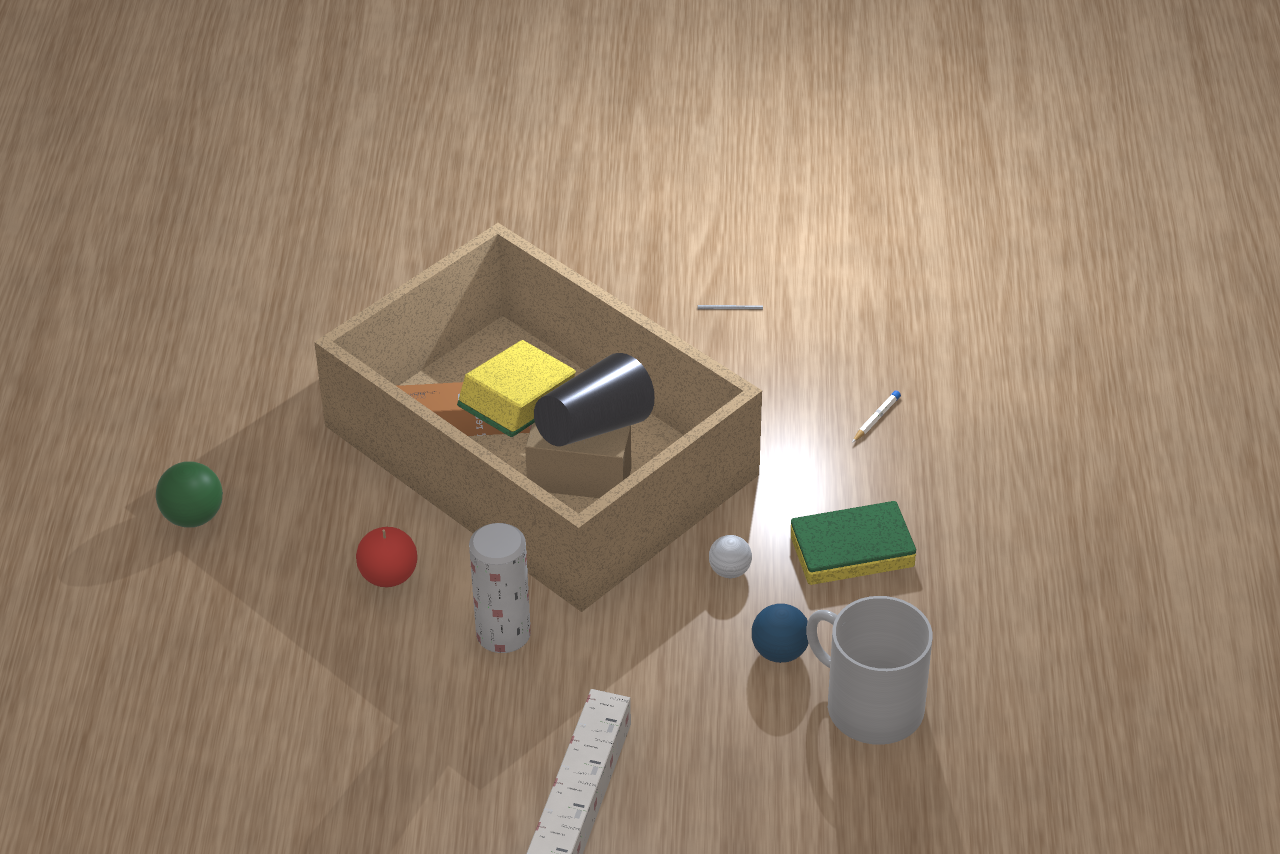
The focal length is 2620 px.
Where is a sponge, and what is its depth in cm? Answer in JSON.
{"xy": [852, 542], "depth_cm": 259.4}
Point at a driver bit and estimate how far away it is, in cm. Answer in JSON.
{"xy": [731, 307], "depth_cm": 287.8}
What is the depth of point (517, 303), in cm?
283.6
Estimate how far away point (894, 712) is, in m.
2.413
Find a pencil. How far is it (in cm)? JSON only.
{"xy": [877, 415], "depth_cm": 274.7}
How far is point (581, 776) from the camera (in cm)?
236.8
